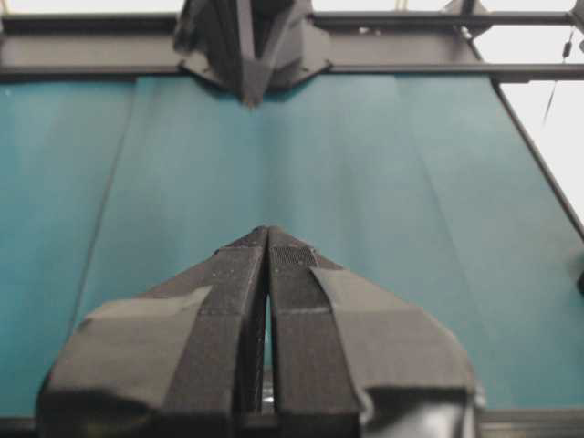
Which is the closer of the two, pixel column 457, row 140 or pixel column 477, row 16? pixel column 457, row 140
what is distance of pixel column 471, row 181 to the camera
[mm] 483 millimetres
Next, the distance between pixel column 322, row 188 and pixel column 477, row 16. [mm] 342 millimetres
